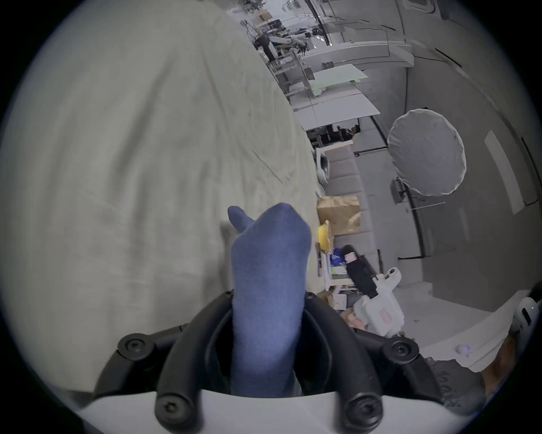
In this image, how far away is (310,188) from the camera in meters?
0.85

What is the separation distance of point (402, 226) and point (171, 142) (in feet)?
22.83

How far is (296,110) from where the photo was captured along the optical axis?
315.9cm

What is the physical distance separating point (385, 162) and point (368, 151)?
602.3 cm

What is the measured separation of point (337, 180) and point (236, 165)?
3.816ft

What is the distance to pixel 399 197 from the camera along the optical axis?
16.580 ft

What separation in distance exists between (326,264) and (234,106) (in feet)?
2.94

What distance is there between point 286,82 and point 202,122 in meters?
5.07

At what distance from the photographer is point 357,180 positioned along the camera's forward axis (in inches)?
45.45

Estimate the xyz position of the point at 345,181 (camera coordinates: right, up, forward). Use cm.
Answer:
(60.5, 29.3, 119.8)

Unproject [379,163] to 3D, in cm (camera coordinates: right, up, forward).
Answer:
(488.5, 245.1, 590.1)

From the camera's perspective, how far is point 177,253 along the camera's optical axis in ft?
0.47

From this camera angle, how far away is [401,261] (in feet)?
14.89

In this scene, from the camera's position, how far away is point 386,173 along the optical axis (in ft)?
18.50

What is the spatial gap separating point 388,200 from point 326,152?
5824 millimetres

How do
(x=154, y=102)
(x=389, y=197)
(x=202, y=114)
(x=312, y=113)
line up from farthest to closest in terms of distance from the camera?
(x=389, y=197) → (x=312, y=113) → (x=202, y=114) → (x=154, y=102)

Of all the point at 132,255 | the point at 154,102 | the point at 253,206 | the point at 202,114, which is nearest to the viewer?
the point at 132,255

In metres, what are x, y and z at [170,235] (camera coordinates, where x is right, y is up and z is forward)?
(-0.100, -0.017, 0.139)

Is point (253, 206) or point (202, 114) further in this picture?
point (253, 206)

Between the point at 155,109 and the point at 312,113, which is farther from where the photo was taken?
the point at 312,113

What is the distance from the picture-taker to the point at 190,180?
171 millimetres

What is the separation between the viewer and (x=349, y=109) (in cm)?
239.8

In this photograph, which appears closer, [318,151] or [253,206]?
[253,206]
